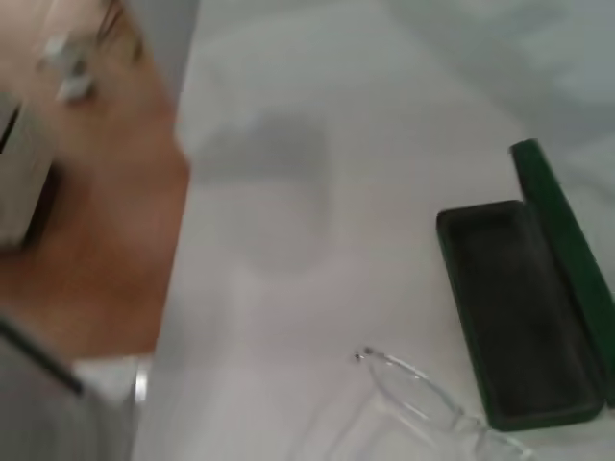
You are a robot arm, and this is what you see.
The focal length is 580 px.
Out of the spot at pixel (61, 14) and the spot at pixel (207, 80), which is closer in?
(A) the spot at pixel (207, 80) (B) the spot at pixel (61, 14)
A
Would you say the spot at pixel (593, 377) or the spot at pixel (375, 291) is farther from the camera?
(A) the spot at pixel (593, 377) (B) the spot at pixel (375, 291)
B
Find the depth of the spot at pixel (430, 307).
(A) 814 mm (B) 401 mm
B
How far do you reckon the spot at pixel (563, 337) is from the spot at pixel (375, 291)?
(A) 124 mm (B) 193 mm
A
